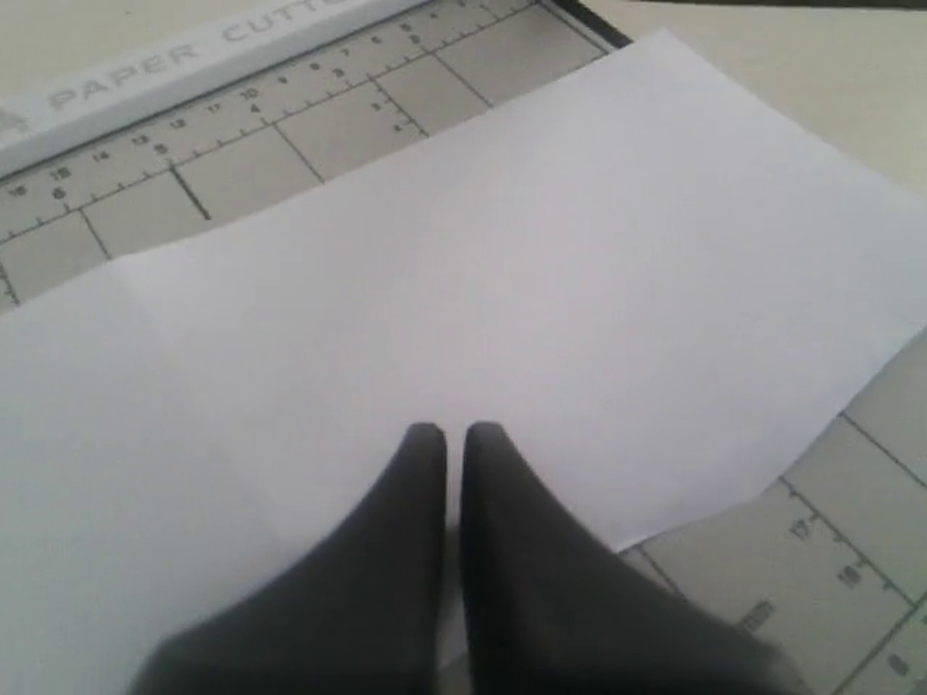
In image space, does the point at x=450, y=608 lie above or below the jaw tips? below
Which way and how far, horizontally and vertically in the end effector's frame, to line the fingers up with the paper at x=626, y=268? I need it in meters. right 0.040 and up 0.024
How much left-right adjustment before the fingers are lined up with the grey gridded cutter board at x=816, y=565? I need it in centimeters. right 6.3
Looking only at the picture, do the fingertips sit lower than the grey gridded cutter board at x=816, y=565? no
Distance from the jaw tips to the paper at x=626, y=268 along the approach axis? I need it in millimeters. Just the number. 47
